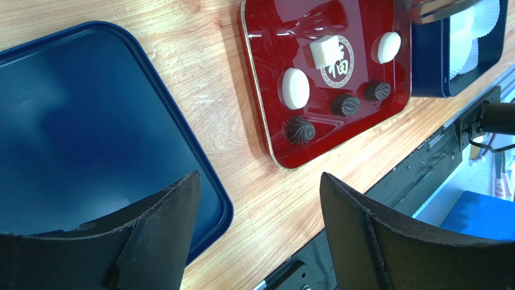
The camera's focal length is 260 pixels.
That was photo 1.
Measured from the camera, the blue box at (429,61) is 32 centimetres away.
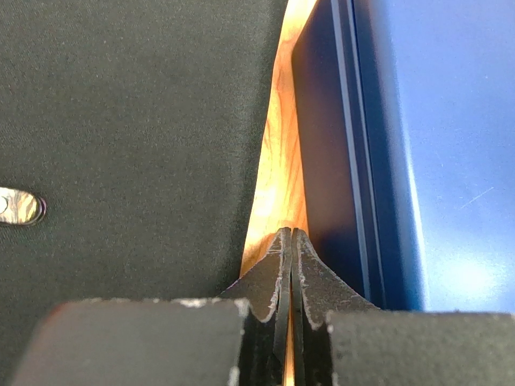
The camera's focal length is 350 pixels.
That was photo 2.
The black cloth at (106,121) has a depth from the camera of 14 centimetres.
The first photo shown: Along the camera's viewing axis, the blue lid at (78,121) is 17 centimetres out.
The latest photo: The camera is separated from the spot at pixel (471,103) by 10 centimetres.
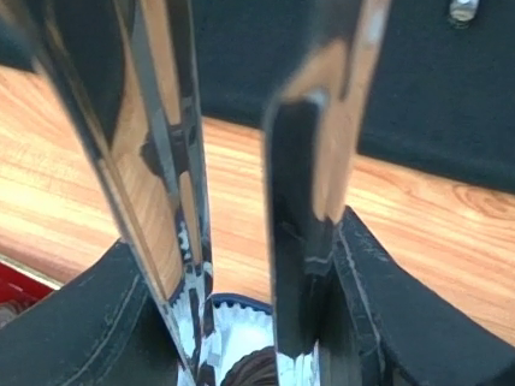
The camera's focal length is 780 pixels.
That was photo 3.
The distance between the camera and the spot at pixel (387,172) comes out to 34 centimetres.
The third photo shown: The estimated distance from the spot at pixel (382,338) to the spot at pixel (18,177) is 28 centimetres.
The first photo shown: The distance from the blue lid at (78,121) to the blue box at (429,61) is 38 centimetres.
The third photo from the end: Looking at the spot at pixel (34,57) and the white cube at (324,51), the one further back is the white cube at (324,51).
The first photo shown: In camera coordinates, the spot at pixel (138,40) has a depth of 17 centimetres.
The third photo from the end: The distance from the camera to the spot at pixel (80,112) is 17 centimetres.
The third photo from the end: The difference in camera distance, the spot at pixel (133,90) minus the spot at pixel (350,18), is -10 centimetres.
